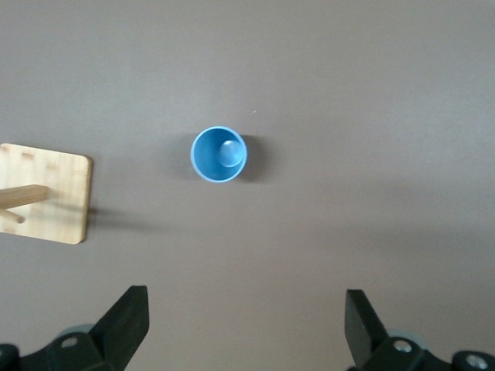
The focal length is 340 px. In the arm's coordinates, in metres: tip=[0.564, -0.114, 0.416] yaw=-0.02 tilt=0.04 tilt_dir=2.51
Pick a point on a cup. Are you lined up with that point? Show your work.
Cup: pixel (219, 155)
Where the gripper would land: (270, 201)
Error right in the image ≈ -0.087 m
Error up in the image ≈ 0.080 m
Image right, in the arm's axes = (cos(yaw), sin(yaw)) = (cos(-0.02), sin(-0.02)) = (1.000, -0.020)
Image up, in the arm's axes = (-sin(yaw), cos(yaw)) = (0.020, 1.000)
Move = error right * image right + error up * image up = -0.087 * (1.000, -0.020) + 0.080 * (0.020, 1.000) = (-0.085, 0.082) m
New position = tip + move = (0.564, -0.114) + (-0.085, 0.082) = (0.479, -0.032) m
Length of the move = sqrt((-0.085)^2 + 0.082^2) = 0.118 m
Lined up (within 0.02 m)? 0.118 >= 0.02, so no
